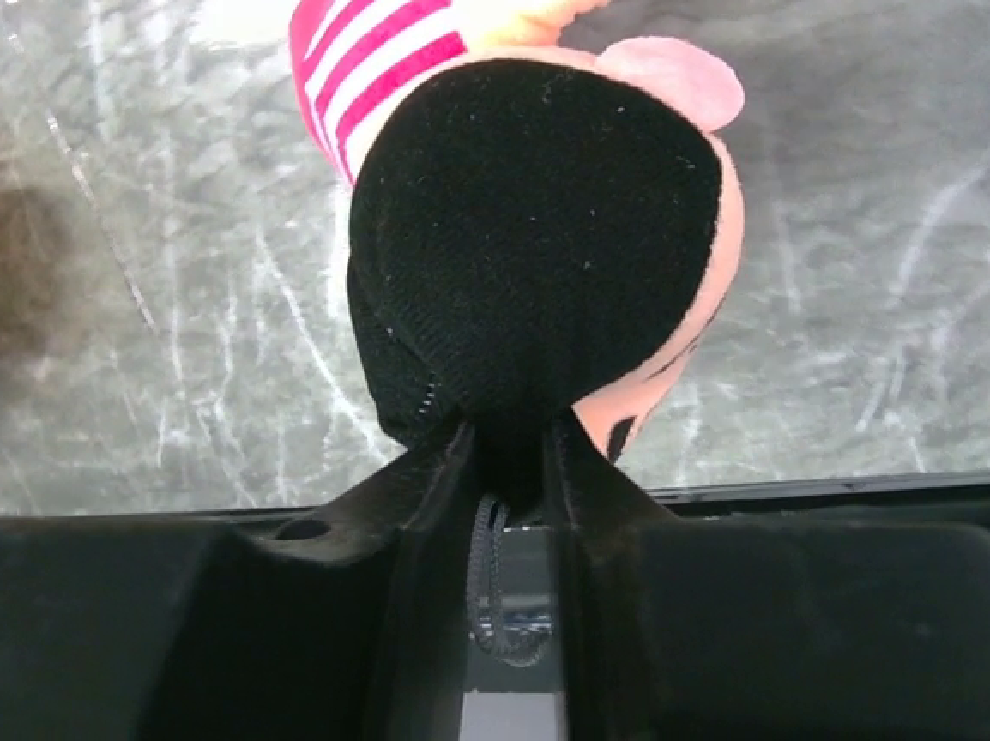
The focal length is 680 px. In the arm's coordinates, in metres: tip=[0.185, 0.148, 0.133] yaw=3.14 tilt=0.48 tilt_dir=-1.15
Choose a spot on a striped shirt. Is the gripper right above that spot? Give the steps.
Striped shirt: pixel (371, 28)
Going straight down, the gripper lands at: (514, 409)
Error right in the image ≈ -0.045 m
Error up in the image ≈ 0.076 m
Image right, in the arm's axes = (cos(yaw), sin(yaw)) = (cos(3.14), sin(3.14)) = (-1.000, 0.002)
Image up, in the arm's axes = (-sin(yaw), cos(yaw)) = (-0.002, -1.000)
Move = error right · image right + error up · image up = -0.045 · (-1.000, 0.002) + 0.076 · (-0.002, -1.000) = (0.045, -0.076) m
New position = tip + move = (0.185, 0.148) + (0.045, -0.076) = (0.230, 0.072) m
Distance to move = √(0.045² + (-0.076)²) = 0.088 m
Lined up (within 0.02 m)? 0.088 ≥ 0.02, so no
